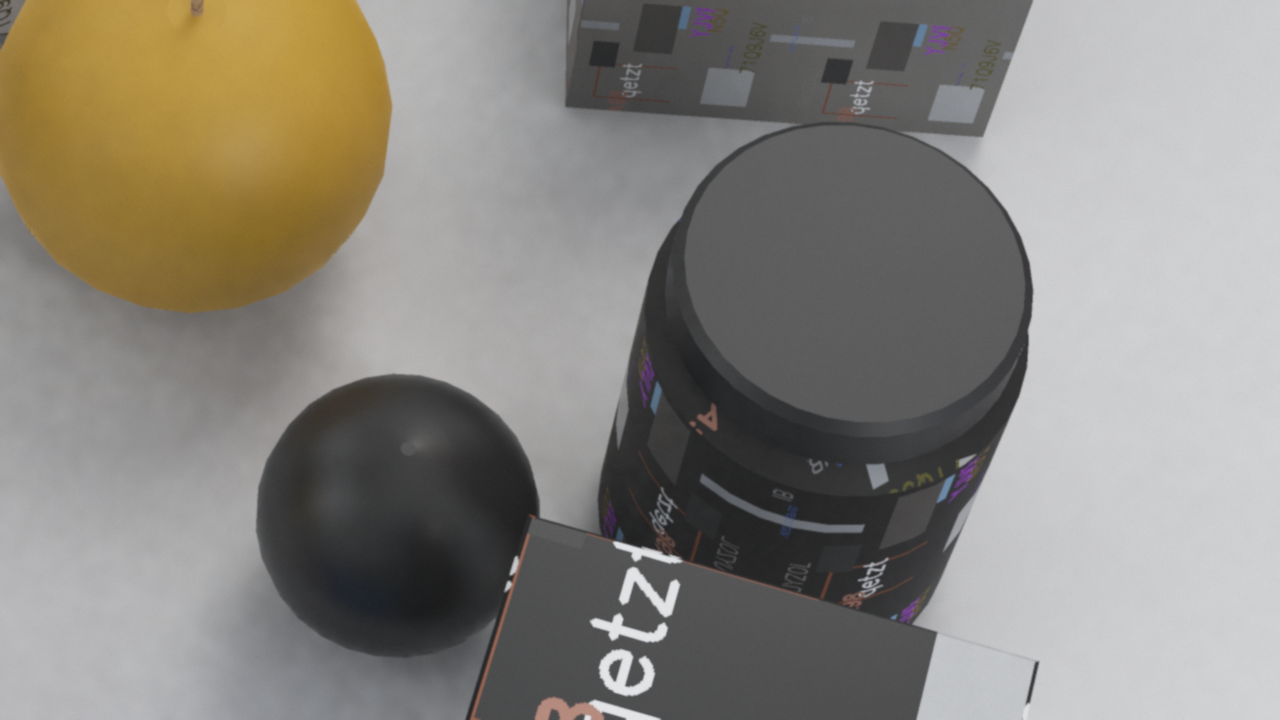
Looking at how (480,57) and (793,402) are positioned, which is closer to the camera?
(793,402)

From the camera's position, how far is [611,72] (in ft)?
2.81

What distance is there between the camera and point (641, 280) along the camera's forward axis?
84.9 cm

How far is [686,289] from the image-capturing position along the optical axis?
726 millimetres

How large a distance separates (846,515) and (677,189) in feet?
0.47

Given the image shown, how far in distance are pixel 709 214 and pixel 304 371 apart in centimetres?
12.9

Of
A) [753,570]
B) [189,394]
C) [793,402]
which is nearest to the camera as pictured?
[793,402]

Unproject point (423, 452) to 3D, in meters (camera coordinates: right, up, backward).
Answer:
(-0.042, -0.018, -0.757)

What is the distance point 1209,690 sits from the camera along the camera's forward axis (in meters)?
0.82

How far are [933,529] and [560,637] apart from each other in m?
0.15

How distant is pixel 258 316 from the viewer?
0.83 meters

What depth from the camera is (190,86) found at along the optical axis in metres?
0.77

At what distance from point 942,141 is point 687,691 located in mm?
279

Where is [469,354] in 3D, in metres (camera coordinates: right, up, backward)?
(-0.036, 0.001, -0.835)

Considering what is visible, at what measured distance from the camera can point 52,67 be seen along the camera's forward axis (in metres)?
0.78

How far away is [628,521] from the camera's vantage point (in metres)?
0.79

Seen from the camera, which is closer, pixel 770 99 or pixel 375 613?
pixel 375 613

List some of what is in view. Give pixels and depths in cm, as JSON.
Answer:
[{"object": "ball", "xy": [395, 514], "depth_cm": 75.3}]
